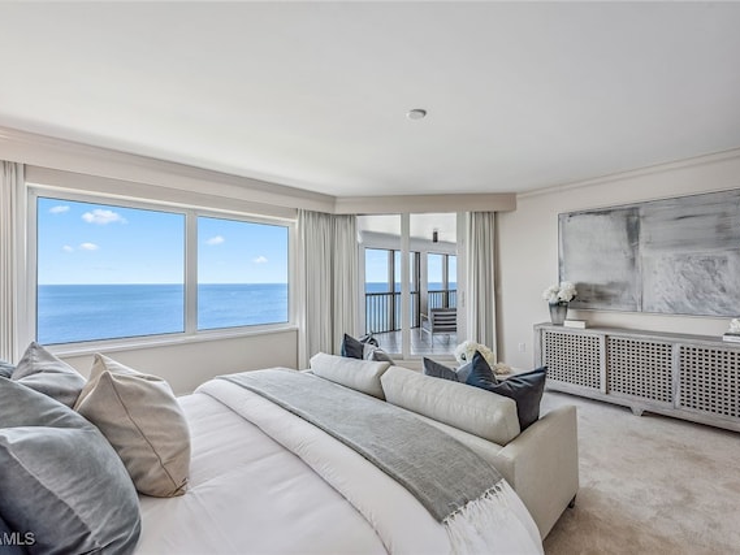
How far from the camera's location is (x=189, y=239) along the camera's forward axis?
12.5 feet

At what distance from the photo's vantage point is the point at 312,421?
5.20 ft

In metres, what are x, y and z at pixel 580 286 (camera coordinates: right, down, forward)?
(2.34, 0.10, 4.02)

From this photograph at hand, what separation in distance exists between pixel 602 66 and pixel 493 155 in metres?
1.30

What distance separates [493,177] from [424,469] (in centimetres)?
331

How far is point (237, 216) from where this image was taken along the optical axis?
4170 millimetres

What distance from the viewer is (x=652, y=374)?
3.27 m

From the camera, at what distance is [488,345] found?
4.63 metres

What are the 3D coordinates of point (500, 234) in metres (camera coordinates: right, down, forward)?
(1.71, -0.57, 4.75)

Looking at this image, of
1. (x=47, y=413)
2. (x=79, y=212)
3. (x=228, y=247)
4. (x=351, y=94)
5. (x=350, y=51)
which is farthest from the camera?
(x=228, y=247)

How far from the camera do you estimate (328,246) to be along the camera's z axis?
4753 millimetres

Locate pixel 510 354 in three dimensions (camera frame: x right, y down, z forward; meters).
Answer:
(1.82, 1.00, 4.67)

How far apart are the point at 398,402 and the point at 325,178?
270 centimetres

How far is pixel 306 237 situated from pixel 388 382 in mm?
2918

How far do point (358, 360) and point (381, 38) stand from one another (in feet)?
5.65

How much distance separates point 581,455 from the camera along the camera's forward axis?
2579 millimetres

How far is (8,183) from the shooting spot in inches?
104

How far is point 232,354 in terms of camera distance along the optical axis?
3957 millimetres

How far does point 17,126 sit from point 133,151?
28.0 inches

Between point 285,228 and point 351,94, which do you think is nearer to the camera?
point 351,94

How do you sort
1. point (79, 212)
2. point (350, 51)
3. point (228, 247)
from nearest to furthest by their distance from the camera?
point (350, 51) → point (79, 212) → point (228, 247)

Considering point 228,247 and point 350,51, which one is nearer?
point 350,51

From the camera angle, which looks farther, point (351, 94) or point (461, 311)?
point (461, 311)
